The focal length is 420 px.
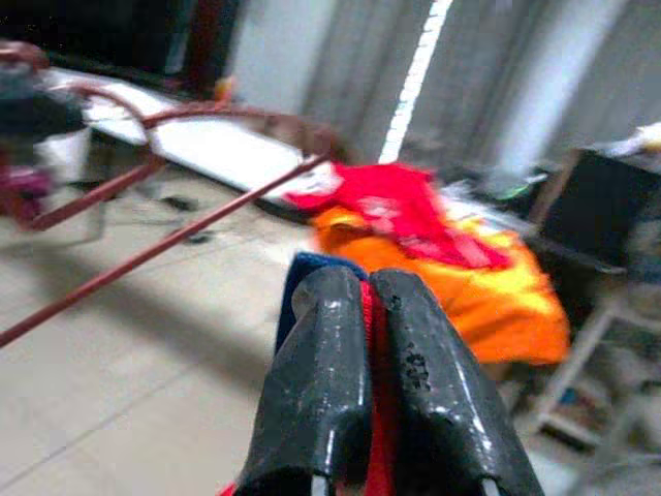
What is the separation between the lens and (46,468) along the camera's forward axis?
0.956m

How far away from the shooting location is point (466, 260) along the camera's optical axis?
32.97 inches

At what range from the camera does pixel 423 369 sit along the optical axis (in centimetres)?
6.0

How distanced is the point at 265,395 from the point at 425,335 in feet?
0.085

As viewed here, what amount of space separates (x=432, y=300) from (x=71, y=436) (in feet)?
4.204

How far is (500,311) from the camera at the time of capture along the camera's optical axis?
722 millimetres

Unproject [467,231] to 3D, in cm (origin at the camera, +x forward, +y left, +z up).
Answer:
(92.8, -30.8, 2.3)

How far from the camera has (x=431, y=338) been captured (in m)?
0.065

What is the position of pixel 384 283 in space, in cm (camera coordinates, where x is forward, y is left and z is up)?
(8.4, -1.1, -0.8)

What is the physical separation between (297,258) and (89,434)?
1.242 m

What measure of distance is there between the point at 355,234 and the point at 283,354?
752mm

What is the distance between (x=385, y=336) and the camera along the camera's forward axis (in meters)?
0.071

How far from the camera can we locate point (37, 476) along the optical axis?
3.056ft

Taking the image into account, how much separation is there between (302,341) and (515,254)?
992mm

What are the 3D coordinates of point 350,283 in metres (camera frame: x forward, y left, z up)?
(0.084, -0.004, -0.008)

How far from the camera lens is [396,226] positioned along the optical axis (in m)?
0.861

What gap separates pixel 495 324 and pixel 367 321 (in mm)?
716

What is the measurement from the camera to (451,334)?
6.8 centimetres
